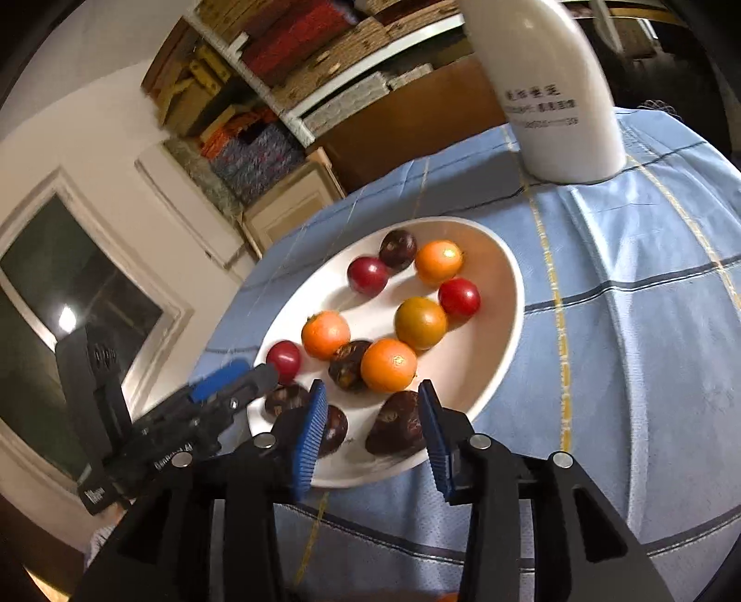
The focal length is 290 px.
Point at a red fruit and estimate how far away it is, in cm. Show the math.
Pixel: (366, 272)
Edge pixels: (349, 265), (385, 284)
Size in pixels = √((385 − 349)² + (284 − 265)²) = 41 px
Physical size ≈ 4.0 cm
Distance = focal length × physical size / size in pixels = 290 × 4.0 / 41 = 28.3 cm
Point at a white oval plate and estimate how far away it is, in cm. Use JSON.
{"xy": [467, 366], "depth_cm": 17.5}
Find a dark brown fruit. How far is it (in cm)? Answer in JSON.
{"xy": [343, 371], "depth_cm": 20.5}
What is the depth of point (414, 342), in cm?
18.8
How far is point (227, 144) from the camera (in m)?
1.184
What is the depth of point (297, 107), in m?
0.936
